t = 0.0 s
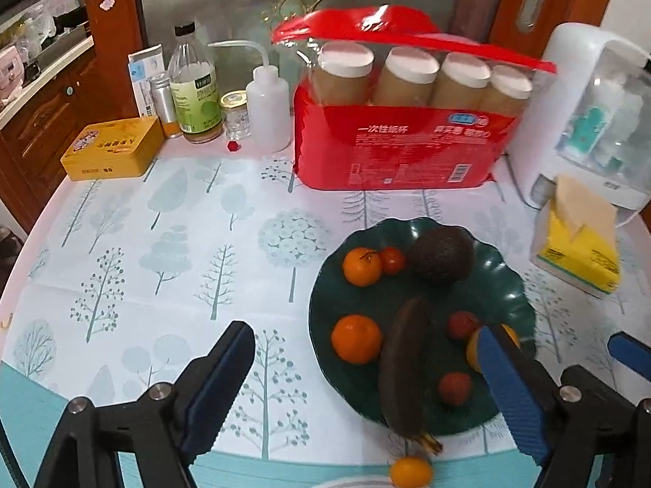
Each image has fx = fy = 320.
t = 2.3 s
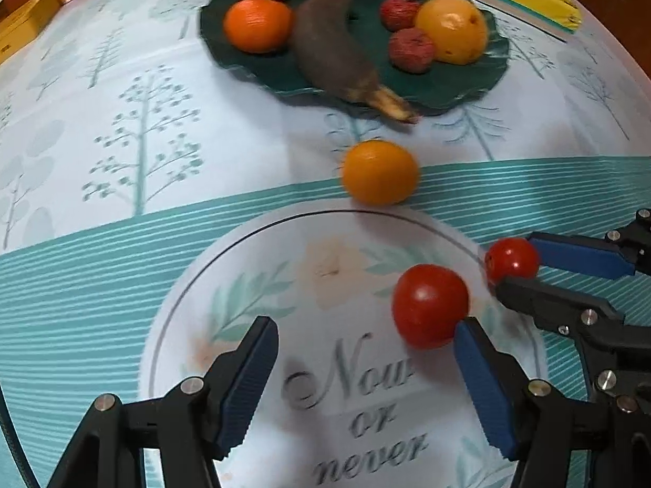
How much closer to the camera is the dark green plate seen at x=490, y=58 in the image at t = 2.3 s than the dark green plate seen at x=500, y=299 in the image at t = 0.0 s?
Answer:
5.3 inches
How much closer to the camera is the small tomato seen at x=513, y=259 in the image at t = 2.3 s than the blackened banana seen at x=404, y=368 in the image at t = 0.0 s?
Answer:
4.6 inches
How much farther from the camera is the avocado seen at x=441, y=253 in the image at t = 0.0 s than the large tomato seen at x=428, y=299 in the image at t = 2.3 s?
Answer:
8.0 inches
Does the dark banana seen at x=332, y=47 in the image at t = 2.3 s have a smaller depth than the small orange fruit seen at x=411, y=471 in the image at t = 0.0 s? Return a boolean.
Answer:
True
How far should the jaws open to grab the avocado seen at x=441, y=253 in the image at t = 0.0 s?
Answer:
2.8 inches
